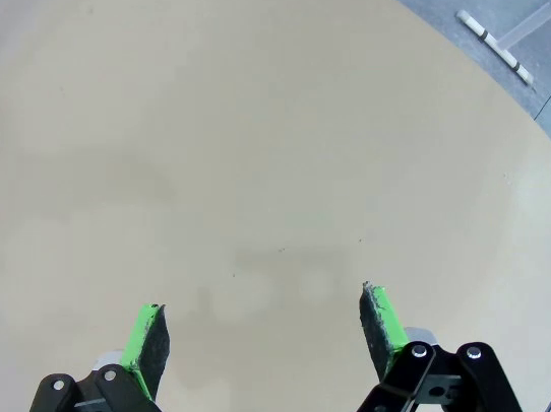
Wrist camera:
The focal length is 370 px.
**Is point 371,271 at less than 600 millimeters from the camera? (Y/N)**
Y

**Who's closer to the camera, point 49,297 or point 400,257?**
point 49,297

**I'm wondering how far point 355,387 is from point 371,271. Measure in millimeters. Roughly is fine.**
approximately 97 millimeters

**Point 509,295 is how far from the camera? Measure in millimeters. Roughly is fine.**
approximately 303 millimeters

**Point 440,263 — depth? Measure in millimeters. Roughly is fine.**
approximately 291 millimeters

**how far point 440,263 from point 400,257
Measure in millimeters. Roughly is fine.**
approximately 42 millimeters

